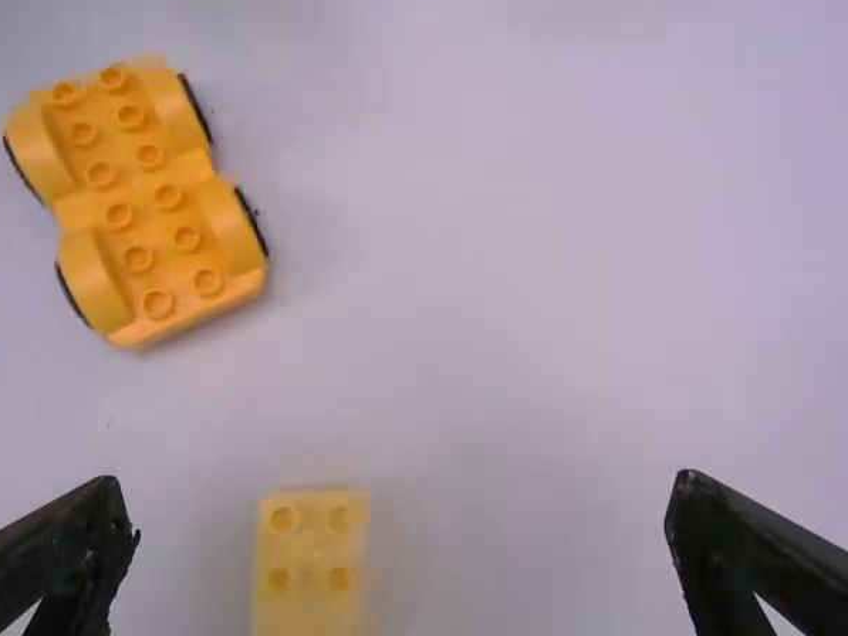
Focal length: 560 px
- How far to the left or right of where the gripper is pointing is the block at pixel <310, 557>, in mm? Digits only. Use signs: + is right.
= -25
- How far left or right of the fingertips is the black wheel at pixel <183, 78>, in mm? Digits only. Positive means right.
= -75
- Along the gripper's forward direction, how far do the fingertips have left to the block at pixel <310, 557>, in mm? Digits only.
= 39
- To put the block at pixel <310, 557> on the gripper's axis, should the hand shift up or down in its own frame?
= down
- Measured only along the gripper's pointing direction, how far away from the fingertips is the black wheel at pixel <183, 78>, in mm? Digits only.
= 137
